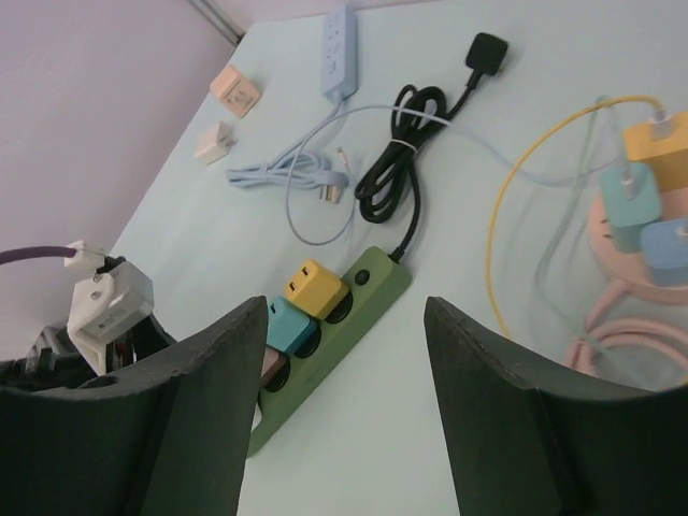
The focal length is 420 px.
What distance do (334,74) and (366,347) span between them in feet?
1.176

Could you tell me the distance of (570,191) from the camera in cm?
36.3

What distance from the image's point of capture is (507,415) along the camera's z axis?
0.255 ft

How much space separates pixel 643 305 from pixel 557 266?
0.220ft

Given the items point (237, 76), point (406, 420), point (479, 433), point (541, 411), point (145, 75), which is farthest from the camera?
point (145, 75)

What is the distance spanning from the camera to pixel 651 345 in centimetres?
27.9

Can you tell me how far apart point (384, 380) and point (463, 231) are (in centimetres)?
15.7

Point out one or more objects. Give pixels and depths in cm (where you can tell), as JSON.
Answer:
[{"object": "green socket strip", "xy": [360, 323], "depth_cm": 39.6}, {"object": "pink round hub", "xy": [634, 258]}, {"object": "yellow plug", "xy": [315, 287], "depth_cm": 36.8}]

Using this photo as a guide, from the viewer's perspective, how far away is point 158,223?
28.55 inches

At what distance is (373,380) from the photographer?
1.267ft

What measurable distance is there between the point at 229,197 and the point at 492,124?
0.393m

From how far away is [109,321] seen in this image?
29.6 cm

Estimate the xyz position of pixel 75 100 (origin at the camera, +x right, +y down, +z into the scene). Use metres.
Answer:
(-0.508, -0.251, 0.732)

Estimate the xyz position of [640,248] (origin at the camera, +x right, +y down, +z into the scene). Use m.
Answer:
(0.182, 0.004, 0.277)

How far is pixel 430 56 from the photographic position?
52.2cm

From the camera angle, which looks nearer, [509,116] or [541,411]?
[541,411]

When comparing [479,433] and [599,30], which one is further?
[599,30]

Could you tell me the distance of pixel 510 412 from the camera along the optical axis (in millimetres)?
77
